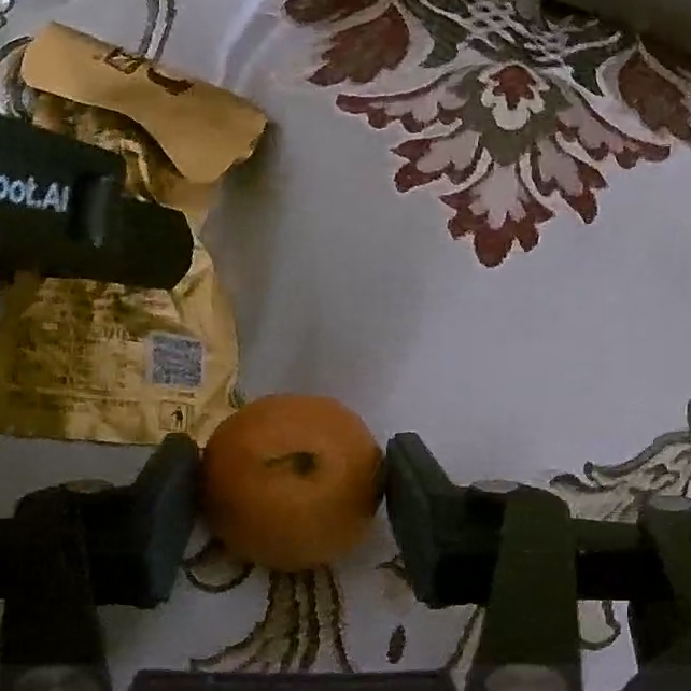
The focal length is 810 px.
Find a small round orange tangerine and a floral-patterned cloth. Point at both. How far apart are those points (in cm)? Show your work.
Small round orange tangerine: at (292, 478), depth ~ 12.6 cm
Floral-patterned cloth: at (607, 295), depth ~ 18.6 cm
Difference in the image plane ~ 8.1 cm
Depth difference = 18.6 - 12.6 = 6.0 cm
Distance = sqrt(difference in the image plane**2 + depth difference**2) = sqrt(8.1**2 + 6.0**2) = 10.1 cm
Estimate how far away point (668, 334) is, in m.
0.18
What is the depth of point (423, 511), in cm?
10.5
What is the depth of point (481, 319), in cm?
18.4
